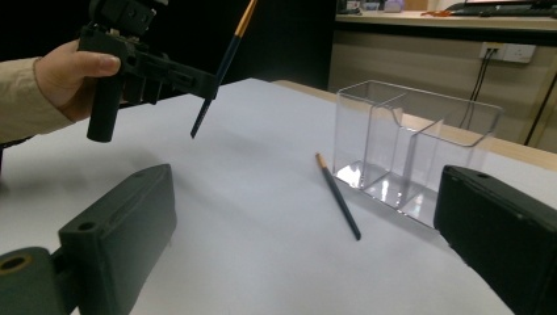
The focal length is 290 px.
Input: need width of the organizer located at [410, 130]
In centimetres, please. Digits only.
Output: 12.8
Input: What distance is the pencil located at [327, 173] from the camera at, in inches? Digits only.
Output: 12.9
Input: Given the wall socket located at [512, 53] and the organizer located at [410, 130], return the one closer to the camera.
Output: organizer
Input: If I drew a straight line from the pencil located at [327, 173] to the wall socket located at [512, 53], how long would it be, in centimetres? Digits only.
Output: 128.1
